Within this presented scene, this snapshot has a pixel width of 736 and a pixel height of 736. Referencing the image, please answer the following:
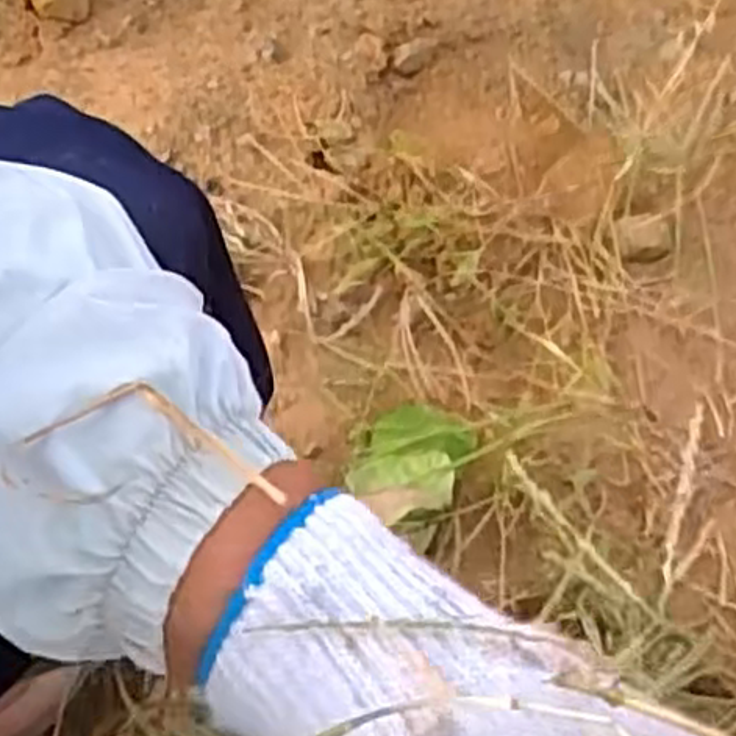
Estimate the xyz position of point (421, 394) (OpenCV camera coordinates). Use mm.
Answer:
(39, 17, 837)

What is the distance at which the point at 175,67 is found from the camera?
3.246 ft

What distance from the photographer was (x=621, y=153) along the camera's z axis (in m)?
0.87

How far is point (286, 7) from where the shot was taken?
1.00m

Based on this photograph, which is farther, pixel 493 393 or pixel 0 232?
pixel 493 393

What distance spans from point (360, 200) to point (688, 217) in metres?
0.28

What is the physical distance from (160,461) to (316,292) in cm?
62.3

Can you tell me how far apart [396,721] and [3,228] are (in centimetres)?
15.1

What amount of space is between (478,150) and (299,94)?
0.17 m

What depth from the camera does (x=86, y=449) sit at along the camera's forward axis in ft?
0.77

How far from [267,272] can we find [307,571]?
62.7 centimetres

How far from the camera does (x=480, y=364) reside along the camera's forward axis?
2.833ft

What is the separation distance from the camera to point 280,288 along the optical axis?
0.84 metres

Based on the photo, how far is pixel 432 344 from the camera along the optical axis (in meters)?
0.85

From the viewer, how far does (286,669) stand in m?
0.23

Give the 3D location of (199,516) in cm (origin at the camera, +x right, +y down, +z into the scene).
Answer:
(-3.9, 3.2, 23.6)

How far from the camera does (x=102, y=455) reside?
235 mm

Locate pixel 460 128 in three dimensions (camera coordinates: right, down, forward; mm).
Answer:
(81, -214, 909)

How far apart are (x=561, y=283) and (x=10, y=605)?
68.6 centimetres
